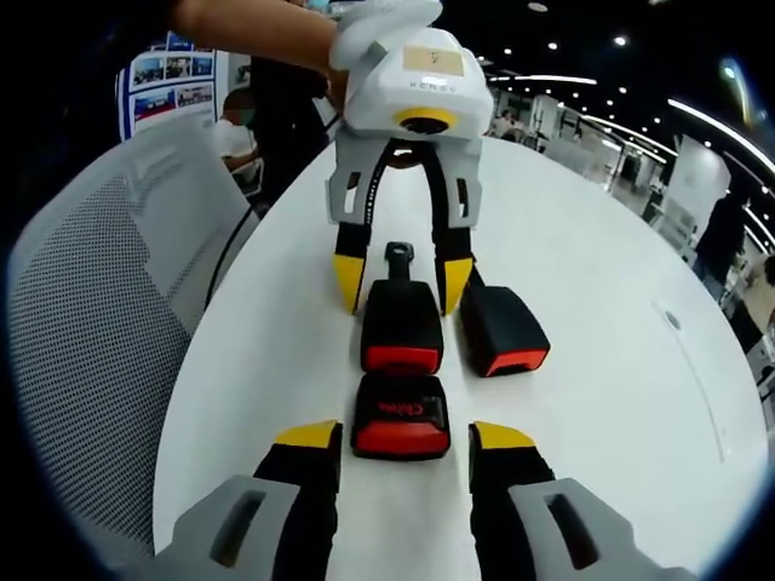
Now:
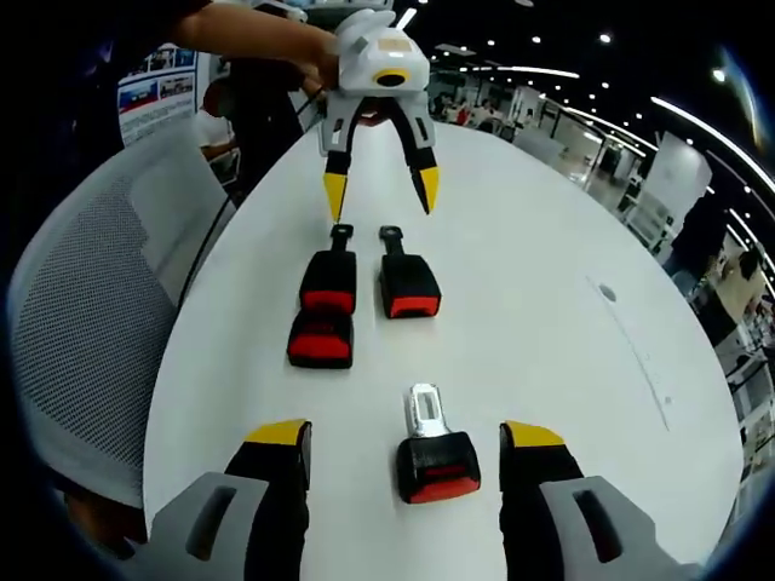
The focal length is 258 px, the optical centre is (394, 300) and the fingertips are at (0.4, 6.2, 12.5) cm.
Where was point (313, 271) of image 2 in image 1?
[376, 311]
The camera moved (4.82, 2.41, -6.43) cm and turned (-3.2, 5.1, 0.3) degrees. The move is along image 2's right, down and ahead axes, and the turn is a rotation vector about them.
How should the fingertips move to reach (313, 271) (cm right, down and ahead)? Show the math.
Same point in image 1: (376, 311)
Lens distortion: too large to triangulate
Depth by eye ≈ 22.8 cm
Right of the camera ≈ -7.6 cm
Down from the camera ≈ -2.7 cm
From the fingertips = (right, down, depth) - fingertips = (-7.6, -2.7, 22.8) - (0.4, 6.2, 12.5) = (-8.0, -8.9, 10.3) cm
If I closed now, would that point be between the fingertips? no
